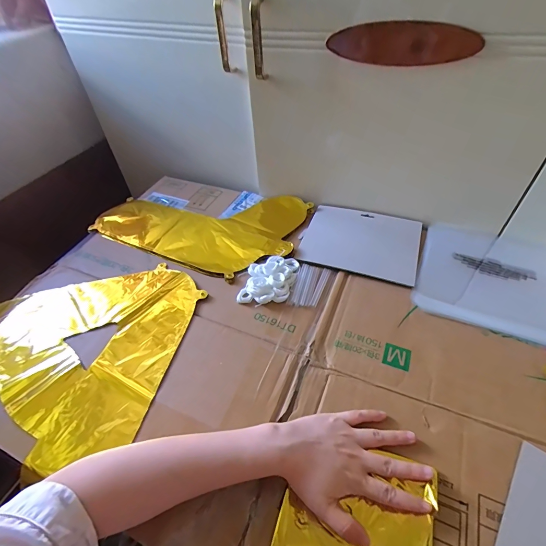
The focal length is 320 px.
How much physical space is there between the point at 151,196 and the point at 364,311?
0.53 m

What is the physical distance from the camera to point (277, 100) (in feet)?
1.86

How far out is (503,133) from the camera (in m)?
0.59

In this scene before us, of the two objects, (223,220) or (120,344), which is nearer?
(120,344)

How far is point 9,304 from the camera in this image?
519 millimetres

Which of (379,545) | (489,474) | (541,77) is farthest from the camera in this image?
(541,77)

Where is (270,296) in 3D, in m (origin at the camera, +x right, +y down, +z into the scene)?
(-0.005, 0.035, 0.487)

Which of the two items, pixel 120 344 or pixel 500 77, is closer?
pixel 120 344

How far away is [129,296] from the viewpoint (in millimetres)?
512

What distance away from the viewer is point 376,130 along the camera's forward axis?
0.62 m

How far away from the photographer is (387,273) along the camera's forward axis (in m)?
0.58

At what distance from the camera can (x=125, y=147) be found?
100.6cm

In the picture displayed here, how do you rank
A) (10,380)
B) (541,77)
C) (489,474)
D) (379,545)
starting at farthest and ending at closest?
(541,77) → (10,380) → (489,474) → (379,545)

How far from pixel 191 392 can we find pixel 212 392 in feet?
0.09

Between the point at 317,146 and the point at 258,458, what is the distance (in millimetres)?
542

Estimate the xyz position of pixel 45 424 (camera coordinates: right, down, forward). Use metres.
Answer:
(-0.281, 0.186, 0.387)

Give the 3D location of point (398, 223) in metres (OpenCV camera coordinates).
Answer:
(0.235, -0.094, 0.619)

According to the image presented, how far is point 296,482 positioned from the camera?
0.31 metres

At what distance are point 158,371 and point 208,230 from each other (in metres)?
0.29

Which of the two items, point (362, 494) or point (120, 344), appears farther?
point (120, 344)

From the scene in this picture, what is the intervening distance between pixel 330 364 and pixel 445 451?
15.4 centimetres

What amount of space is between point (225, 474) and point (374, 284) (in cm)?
34.7

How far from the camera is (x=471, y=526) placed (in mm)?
308
